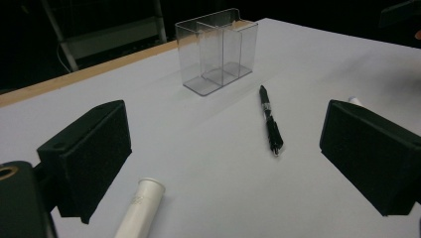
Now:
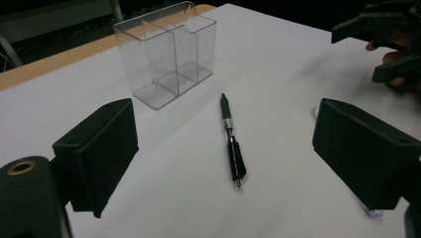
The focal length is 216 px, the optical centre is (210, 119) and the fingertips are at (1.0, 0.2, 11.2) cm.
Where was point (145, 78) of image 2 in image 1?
[195, 71]
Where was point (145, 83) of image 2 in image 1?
[195, 75]
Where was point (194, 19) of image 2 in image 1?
[238, 23]
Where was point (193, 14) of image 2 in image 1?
[237, 19]
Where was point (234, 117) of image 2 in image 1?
[272, 104]
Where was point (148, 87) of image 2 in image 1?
[197, 79]
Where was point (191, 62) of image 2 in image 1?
[233, 63]
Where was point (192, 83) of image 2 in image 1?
[233, 78]
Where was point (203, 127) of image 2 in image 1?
[243, 110]
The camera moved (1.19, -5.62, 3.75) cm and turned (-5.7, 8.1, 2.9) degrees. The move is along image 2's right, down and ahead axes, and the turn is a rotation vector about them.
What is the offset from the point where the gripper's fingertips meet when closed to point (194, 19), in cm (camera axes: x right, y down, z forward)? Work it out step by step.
Same point in image 1: (238, 23)
Lens distortion: small
With the camera's turn undone = (238, 23) rotated by (5.7, -8.1, -2.9) degrees = (202, -4)
Disparity in y = -4 − 19 = -23 px
Pixels from centre = -4 − 119 = -123 px
Depth = (focal length × move down − pixels from centre × move ahead) / disparity = (216 × (-5.62) − (-123) × 3.75) / (-23) = (-1213.92 − (-461.25)) / (-23) = -752.67 / (-23) = 32.7 cm
Right of the camera = (x − centre x) × depth / focal length = (194 − 210) × 32.7 / 216 = -2.4 cm
Down from the camera = (y − centre y) × depth / focal length = (19 − 119) × 32.7 / 216 = -15.1 cm
From the fingertips = (right, down, depth) − fingertips = (-2.4, -15.1, 32.7) − (1.0, 0.2, 11.2) = (-3.4, -15.3, 21.5) cm
Between the fingers? no
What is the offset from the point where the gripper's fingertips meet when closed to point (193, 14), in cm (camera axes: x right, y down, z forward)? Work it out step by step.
Same point in image 1: (237, 19)
Lens distortion: small
With the camera's turn undone = (237, 19) rotated by (5.7, -8.1, -2.9) degrees = (201, -8)
Disparity in y = -8 − 14 = -22 px
Pixels from centre = -8 − 119 = -127 px
Depth = (focal length × move down − pixels from centre × move ahead) / disparity = (216 × (-5.62) − (-127) × 3.75) / (-22) = (-1213.92 − (-476.25)) / (-22) = -737.67 / (-22) = 33.5 cm
Right of the camera = (x − centre x) × depth / focal length = (193 − 210) × 33.5 / 216 = -2.6 cm
Down from the camera = (y − centre y) × depth / focal length = (14 − 119) × 33.5 / 216 = -16.3 cm
From the fingertips = (right, down, depth) − fingertips = (-2.6, -16.3, 33.5) − (1.0, 0.2, 11.2) = (-3.6, -16.5, 22.3) cm
Between the fingers? no
